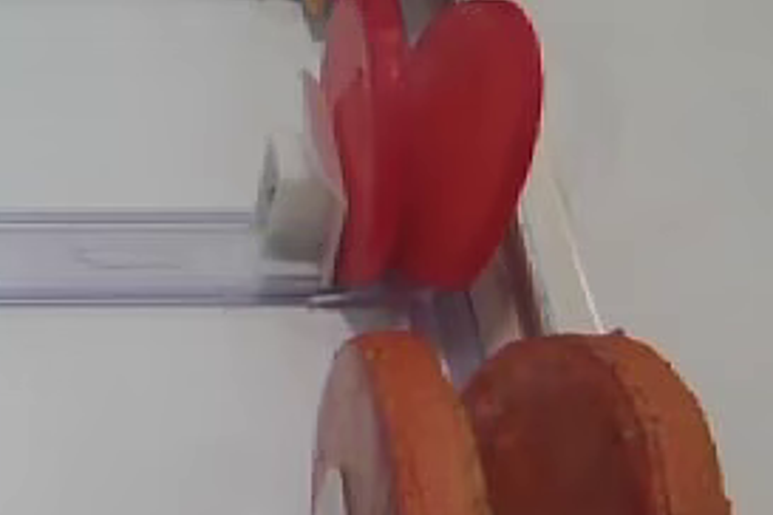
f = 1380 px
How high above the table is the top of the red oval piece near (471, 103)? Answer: Its top is 84mm up.
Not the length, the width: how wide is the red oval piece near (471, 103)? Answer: About 32mm, judging by the image.
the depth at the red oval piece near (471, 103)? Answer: Roughly 350mm.
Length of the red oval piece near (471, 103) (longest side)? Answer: My estimate is 74mm.
